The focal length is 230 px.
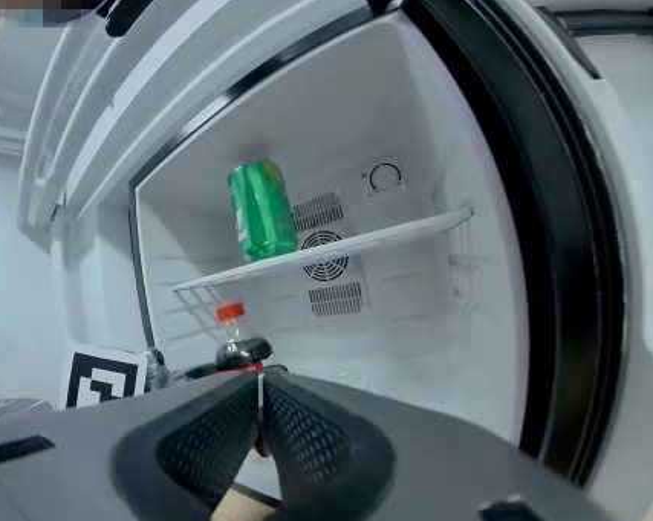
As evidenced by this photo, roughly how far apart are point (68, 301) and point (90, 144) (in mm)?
1303

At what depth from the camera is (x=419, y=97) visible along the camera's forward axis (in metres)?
0.174

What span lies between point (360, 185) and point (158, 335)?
1.208 feet

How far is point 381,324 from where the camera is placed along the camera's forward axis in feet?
1.164

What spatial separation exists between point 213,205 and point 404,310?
0.354 metres

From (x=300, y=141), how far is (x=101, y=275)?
5.311 ft

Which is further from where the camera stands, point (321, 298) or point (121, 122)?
point (121, 122)

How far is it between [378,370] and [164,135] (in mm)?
1195

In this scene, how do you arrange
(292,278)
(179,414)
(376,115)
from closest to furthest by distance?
(179,414), (376,115), (292,278)

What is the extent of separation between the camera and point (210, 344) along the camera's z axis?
0.323 m

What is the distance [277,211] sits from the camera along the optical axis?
23.4 cm

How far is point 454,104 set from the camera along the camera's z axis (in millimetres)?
131

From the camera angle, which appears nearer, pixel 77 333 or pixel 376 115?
pixel 376 115

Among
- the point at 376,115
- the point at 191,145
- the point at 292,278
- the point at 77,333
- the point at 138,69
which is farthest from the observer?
the point at 77,333

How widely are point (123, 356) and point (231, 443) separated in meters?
0.107

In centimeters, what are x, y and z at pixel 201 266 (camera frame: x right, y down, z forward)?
(-20.3, 1.0, 33.8)

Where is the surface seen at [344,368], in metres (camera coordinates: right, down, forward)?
(0.036, 0.181, 0.374)

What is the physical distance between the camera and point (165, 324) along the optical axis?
0.260 meters

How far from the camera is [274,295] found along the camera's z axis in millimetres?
418

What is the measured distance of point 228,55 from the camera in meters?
0.673

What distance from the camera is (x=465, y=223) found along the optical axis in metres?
0.185

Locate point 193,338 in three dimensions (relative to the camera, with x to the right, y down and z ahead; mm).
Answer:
(-195, 120, 297)
